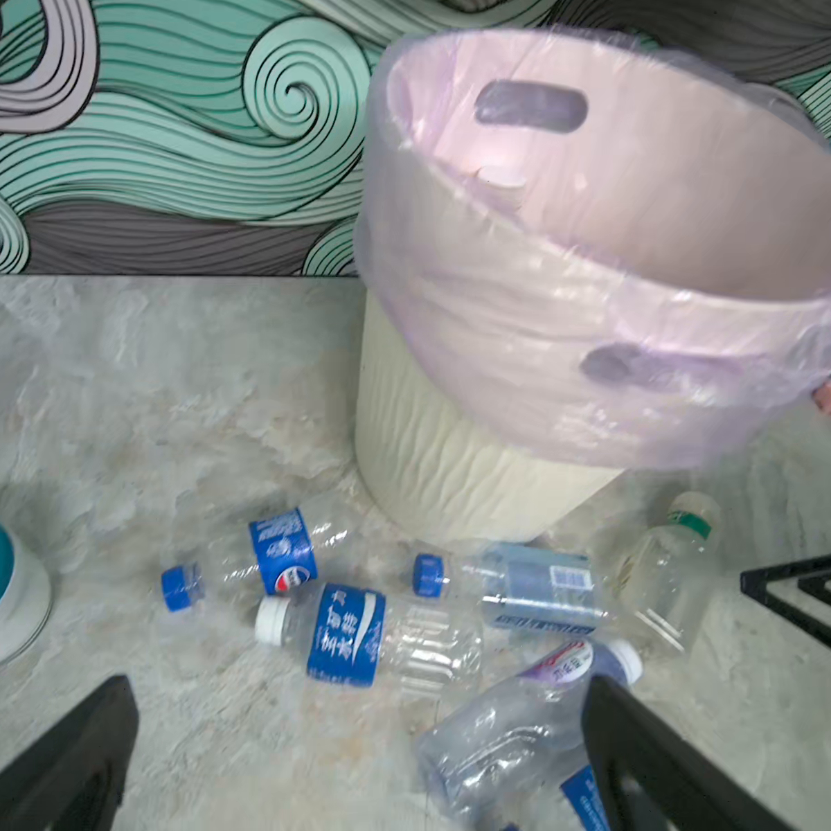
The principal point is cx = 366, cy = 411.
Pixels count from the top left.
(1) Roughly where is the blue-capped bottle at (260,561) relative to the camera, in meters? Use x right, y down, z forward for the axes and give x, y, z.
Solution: (-0.073, 0.093, 0.346)
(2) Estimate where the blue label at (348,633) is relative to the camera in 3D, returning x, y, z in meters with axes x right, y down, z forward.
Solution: (-0.007, 0.132, 0.320)
